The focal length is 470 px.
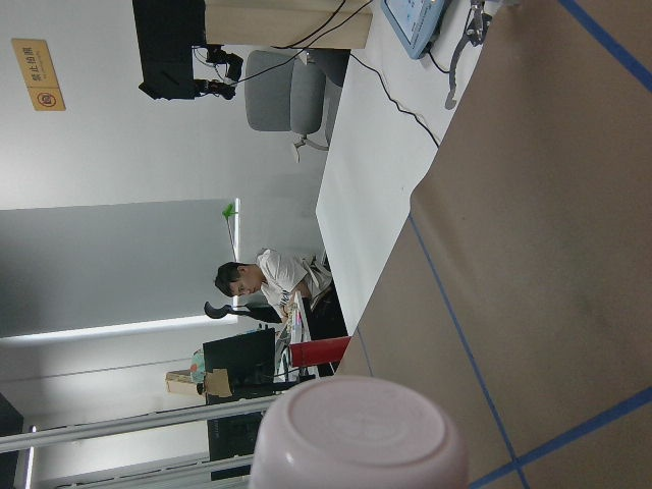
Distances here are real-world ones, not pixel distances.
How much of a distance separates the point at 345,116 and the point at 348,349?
677 millimetres

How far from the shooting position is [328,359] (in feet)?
4.214

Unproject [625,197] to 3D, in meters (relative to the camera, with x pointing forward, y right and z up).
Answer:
(0.394, 0.250, 0.039)

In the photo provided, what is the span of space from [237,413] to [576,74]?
1.175 metres

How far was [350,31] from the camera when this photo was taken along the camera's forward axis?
115.9cm

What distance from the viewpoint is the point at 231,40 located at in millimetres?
1116

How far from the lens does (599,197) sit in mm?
419

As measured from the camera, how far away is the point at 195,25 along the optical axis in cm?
106.7

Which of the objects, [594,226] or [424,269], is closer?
[594,226]

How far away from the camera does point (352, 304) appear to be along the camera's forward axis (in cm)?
146.5

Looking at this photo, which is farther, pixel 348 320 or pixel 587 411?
pixel 348 320

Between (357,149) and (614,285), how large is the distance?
971mm

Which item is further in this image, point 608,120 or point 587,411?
point 587,411

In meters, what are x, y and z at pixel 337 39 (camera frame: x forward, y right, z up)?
(1.166, 0.026, 0.505)

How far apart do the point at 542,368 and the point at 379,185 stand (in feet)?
2.419

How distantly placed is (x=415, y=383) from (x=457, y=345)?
0.178 meters

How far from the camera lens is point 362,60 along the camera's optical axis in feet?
4.045

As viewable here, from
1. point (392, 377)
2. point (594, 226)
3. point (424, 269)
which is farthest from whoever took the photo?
point (392, 377)

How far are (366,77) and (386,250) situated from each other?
44.6 cm

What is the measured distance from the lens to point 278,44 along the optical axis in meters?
1.151

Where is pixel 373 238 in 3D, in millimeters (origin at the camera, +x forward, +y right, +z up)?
(1250, 122, 11)

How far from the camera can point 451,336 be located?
688 mm

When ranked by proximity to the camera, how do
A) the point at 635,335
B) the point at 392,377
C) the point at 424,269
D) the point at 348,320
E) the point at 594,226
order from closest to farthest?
the point at 635,335 → the point at 594,226 → the point at 424,269 → the point at 392,377 → the point at 348,320
